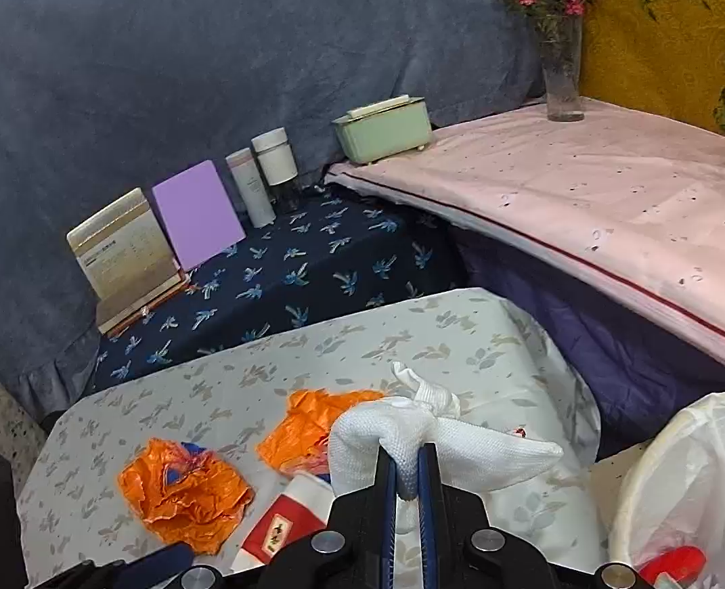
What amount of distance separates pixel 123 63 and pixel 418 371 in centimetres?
90.2

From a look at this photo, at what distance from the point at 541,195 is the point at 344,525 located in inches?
19.58

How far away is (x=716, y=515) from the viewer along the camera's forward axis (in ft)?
0.818

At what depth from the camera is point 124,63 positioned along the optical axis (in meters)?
0.715

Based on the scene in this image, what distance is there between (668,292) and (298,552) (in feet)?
1.188

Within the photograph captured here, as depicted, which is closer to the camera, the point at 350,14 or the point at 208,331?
the point at 208,331

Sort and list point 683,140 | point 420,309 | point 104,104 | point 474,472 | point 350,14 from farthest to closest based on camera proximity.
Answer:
1. point 350,14
2. point 104,104
3. point 683,140
4. point 420,309
5. point 474,472

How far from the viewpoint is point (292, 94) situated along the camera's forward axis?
0.904 m

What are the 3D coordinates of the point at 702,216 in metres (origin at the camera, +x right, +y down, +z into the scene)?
(0.402, -0.113, 0.380)

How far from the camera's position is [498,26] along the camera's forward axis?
0.915 m

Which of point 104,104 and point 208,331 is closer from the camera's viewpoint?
point 208,331

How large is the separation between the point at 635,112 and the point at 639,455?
86.9 cm

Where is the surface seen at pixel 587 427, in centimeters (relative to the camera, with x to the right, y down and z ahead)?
(30.7, 17.5, 49.2)

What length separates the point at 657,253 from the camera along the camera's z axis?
12.68 inches

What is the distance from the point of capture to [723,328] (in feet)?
0.803

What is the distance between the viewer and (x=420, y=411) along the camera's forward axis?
0.393 ft

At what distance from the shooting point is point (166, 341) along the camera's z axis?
0.648 meters

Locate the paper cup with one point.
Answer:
[279,528]
